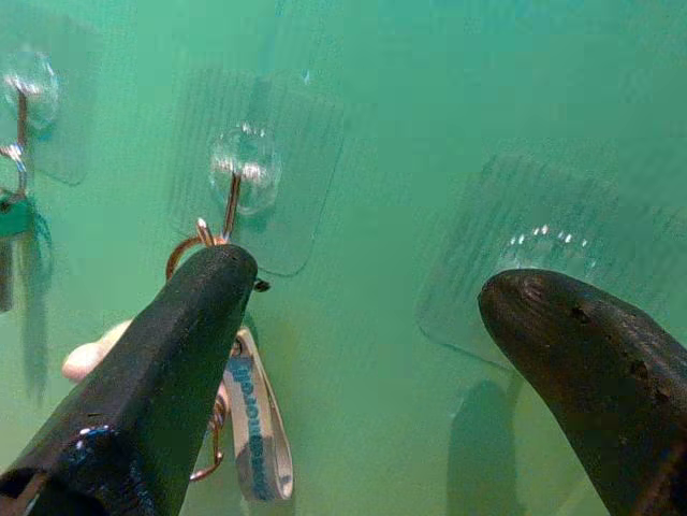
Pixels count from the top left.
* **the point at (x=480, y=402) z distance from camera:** 140 millimeters
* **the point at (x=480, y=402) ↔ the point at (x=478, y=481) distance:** 30 millimeters
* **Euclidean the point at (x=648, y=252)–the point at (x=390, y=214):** 71 millimeters
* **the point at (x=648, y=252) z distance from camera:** 114 millimeters
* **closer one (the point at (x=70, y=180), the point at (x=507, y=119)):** the point at (x=507, y=119)
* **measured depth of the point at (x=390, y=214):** 136 millimeters
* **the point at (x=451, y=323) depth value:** 138 millimeters
